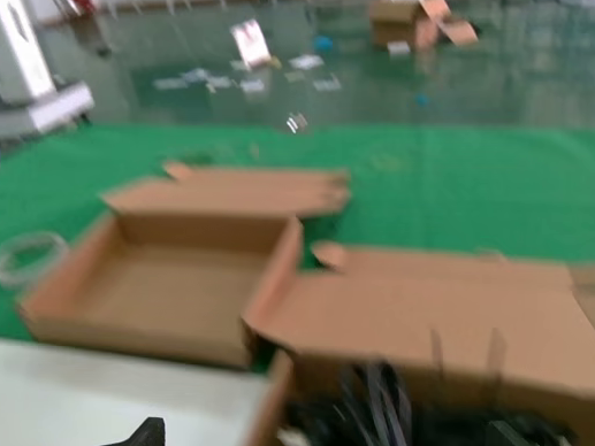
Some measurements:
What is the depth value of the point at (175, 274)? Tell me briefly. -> Close to 52.4 centimetres.
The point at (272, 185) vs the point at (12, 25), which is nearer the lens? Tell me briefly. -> the point at (272, 185)
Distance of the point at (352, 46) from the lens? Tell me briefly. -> Around 464.4 centimetres.
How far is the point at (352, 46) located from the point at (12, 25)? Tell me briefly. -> About 303.7 centimetres, straight-line.
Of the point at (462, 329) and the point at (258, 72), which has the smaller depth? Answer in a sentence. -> It's the point at (462, 329).
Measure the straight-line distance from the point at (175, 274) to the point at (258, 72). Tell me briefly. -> Around 386.7 centimetres, point to point.
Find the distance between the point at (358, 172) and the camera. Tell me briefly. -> Roughly 70.8 centimetres.
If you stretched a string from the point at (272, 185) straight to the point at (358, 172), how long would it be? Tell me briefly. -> Roughly 13.7 centimetres in a straight line.
